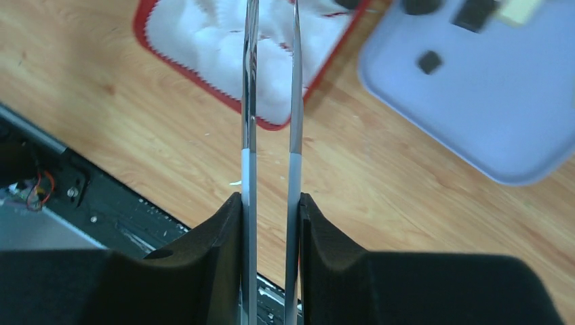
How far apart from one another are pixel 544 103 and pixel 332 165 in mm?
213

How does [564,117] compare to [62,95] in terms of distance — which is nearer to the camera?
[564,117]

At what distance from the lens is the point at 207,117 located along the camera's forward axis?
0.359m

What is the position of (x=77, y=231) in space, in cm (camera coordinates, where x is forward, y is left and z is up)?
(46.6, 33.4, -11.5)

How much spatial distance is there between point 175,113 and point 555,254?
469mm

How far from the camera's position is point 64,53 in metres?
0.374

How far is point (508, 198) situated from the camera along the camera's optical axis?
1.026 feet

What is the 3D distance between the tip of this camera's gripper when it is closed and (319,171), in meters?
0.207

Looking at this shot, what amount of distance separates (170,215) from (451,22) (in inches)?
16.29

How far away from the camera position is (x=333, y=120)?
1.075 feet

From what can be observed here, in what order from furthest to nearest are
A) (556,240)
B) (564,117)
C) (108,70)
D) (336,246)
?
(108,70)
(556,240)
(564,117)
(336,246)

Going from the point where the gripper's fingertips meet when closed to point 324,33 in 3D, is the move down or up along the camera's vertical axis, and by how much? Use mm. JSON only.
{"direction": "up", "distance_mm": 143}

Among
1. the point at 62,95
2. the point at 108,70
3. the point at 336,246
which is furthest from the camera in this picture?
the point at 62,95

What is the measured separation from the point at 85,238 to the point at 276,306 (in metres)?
0.325

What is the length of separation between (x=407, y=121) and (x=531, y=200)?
0.513ft

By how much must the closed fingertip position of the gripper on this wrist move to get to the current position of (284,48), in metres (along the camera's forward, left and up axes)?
(0.142, -0.006, 0.132)

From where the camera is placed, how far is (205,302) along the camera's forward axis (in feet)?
0.204

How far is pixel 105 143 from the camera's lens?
40.4 centimetres

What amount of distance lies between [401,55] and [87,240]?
0.525 metres

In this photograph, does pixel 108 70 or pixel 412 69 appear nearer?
pixel 412 69

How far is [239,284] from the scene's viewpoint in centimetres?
10.7

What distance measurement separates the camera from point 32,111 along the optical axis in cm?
41.5

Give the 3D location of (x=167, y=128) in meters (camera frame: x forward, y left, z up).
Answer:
(0.377, 0.151, 0.041)

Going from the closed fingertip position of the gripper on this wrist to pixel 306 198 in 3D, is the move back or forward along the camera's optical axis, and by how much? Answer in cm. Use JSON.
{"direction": "back", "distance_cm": 1.9}

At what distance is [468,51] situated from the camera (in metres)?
0.276

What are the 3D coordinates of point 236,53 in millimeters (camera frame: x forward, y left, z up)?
(308, 50, 113)

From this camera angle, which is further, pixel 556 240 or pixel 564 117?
pixel 556 240
